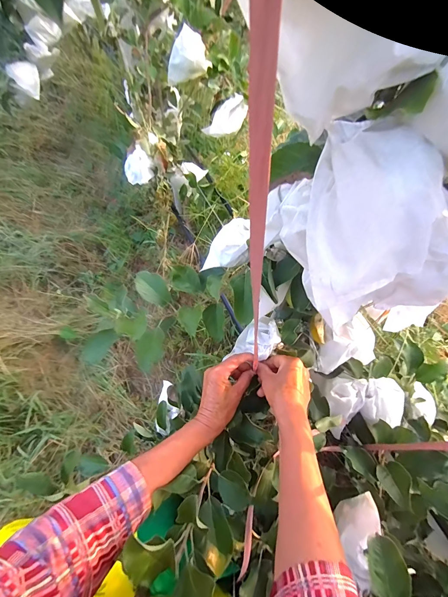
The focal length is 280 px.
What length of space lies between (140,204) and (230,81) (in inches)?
33.27

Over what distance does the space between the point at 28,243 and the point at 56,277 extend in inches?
7.65

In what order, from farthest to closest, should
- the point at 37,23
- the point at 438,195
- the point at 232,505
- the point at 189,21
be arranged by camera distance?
the point at 37,23 → the point at 189,21 → the point at 232,505 → the point at 438,195

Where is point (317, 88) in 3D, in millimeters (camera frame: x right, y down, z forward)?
(63, -143, 191)

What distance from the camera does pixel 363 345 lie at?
509mm

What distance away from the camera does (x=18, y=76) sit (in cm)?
121.9

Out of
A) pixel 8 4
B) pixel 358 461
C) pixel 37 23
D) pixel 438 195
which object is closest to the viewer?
pixel 438 195

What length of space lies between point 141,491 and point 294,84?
16.95 inches

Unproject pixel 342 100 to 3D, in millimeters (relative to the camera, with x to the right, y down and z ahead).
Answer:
(79, -133, 190)

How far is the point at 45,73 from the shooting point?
1.327 m

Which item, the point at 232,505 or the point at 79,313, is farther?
the point at 79,313

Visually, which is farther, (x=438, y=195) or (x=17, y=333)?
(x=17, y=333)

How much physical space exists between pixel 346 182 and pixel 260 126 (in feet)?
0.376

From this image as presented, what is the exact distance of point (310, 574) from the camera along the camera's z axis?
0.255m

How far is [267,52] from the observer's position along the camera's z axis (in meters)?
0.100

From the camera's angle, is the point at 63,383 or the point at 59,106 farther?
the point at 59,106

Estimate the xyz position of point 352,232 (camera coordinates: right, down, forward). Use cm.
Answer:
(9.7, -5.0, 21.4)

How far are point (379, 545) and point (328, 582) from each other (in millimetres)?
112

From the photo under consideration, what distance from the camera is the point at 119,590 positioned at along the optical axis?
362mm

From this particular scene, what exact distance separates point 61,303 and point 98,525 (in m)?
1.238

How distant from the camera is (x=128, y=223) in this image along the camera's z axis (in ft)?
4.618

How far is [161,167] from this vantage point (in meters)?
0.878

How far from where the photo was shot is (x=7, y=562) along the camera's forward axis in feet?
0.812
